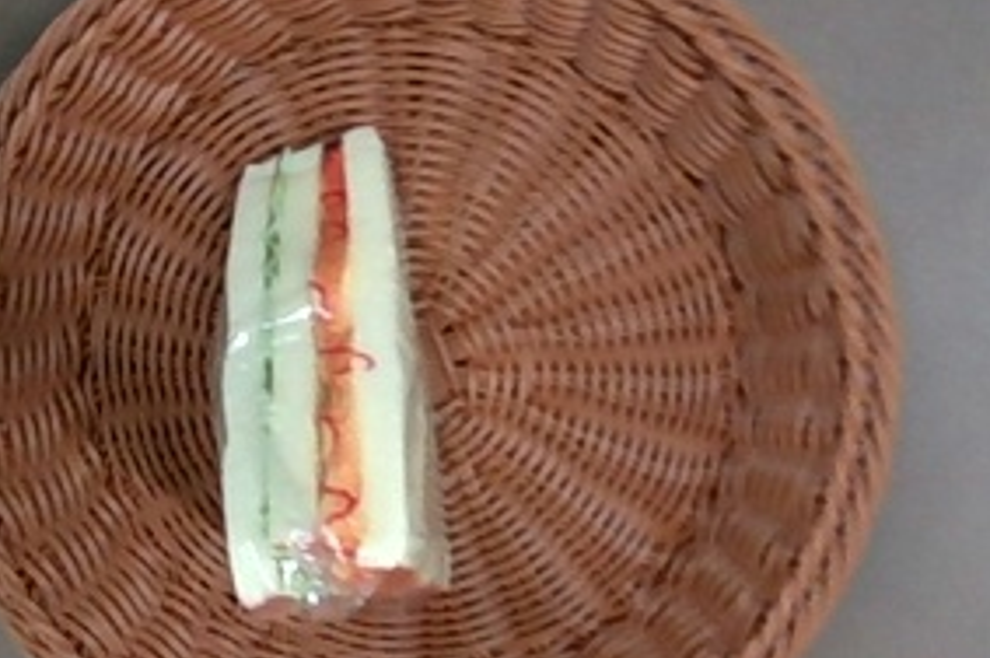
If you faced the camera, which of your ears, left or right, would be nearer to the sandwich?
right
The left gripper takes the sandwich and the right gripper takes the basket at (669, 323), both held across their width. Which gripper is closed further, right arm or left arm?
left arm
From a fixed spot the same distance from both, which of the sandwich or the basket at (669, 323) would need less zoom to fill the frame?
the basket
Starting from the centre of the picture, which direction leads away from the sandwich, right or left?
right
